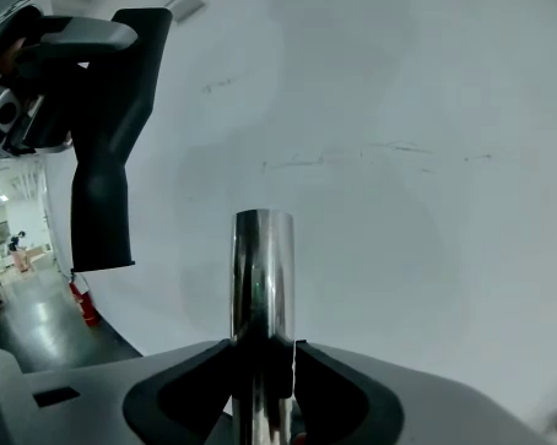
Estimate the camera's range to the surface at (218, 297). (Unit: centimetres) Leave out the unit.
35.6
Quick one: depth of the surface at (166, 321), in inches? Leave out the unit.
18.4
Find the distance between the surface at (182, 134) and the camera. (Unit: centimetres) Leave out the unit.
32.5
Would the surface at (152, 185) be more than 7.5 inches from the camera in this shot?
Yes
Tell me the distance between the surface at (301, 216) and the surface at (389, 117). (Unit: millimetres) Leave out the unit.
178
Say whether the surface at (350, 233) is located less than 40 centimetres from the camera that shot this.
Yes
